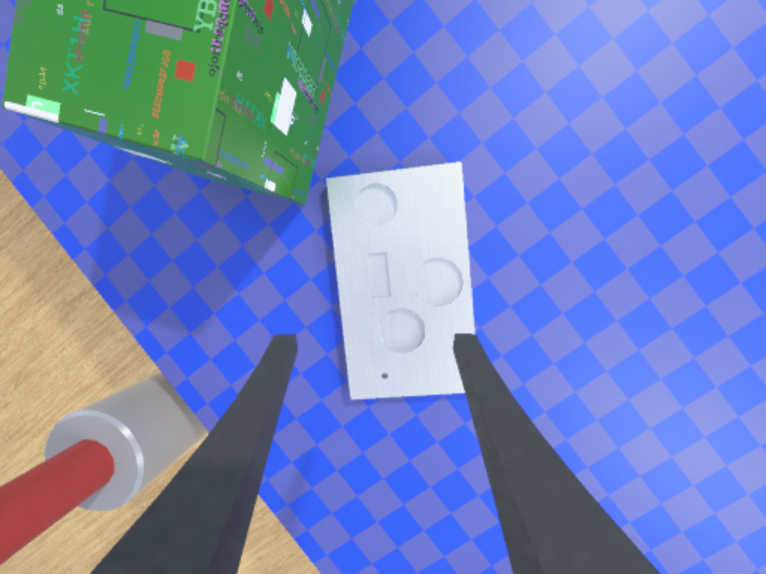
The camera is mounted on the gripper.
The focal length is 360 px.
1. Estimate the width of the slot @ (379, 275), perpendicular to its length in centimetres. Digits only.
1.4
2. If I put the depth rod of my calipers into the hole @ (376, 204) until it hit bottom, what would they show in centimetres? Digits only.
0.5
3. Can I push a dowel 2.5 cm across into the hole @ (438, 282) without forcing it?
Yes
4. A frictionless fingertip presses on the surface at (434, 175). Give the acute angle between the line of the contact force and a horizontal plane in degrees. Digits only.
90
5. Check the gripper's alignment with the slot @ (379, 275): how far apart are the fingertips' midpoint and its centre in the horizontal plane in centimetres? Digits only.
1.9
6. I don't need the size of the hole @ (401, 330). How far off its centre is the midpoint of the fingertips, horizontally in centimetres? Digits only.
2.9
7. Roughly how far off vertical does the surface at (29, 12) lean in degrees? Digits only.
90
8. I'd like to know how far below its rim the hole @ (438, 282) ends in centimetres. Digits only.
0.4
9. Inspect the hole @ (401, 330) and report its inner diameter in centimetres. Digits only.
3.5
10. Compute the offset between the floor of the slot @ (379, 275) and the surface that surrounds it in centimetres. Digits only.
0.3
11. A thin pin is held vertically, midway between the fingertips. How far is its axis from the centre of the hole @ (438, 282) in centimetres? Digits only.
3.0
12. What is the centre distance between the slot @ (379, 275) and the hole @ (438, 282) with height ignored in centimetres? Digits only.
4.3
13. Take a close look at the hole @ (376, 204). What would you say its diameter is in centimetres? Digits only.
3.1
